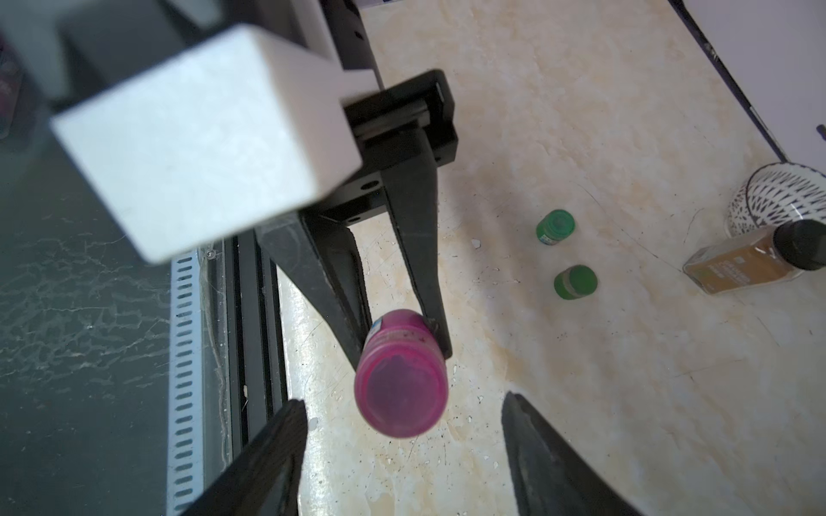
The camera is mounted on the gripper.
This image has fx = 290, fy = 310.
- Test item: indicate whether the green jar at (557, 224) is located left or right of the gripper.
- right
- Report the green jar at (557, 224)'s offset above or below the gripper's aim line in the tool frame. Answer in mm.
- down 43 millimetres
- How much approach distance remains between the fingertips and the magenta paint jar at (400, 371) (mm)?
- 8 millimetres
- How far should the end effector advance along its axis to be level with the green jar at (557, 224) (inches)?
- 10.3 inches
